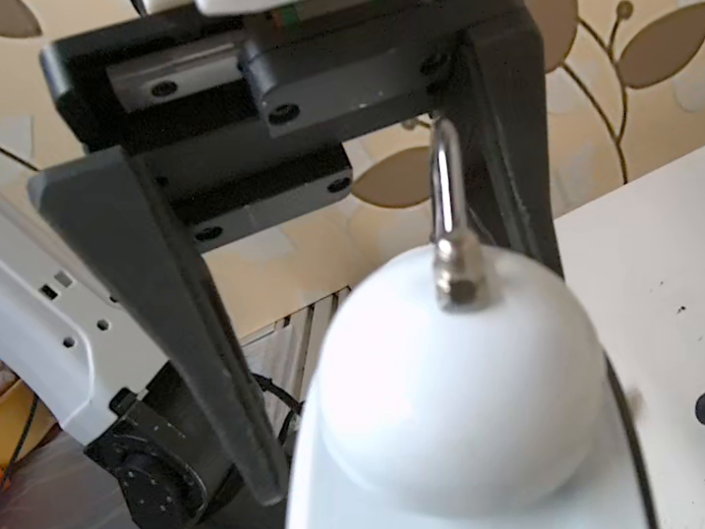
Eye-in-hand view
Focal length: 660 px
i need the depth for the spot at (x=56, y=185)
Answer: ~15.7 cm
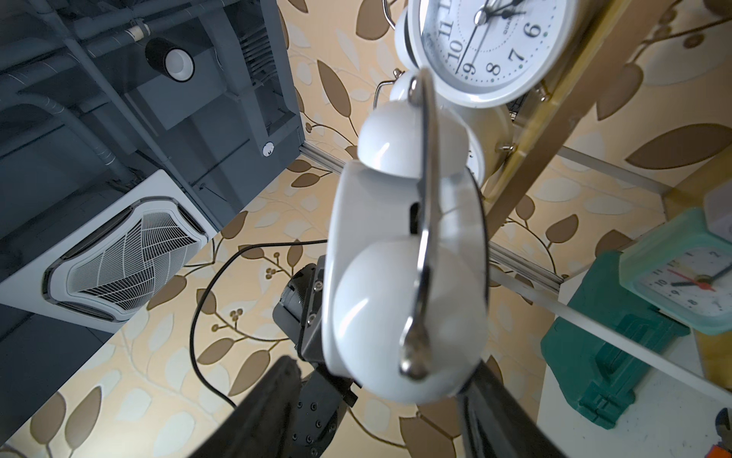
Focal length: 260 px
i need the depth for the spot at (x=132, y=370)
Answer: ~63.6 cm
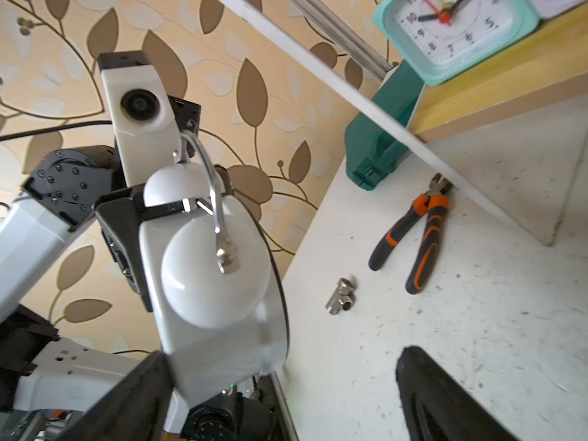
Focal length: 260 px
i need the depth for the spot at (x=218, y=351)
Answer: ~9.8 cm
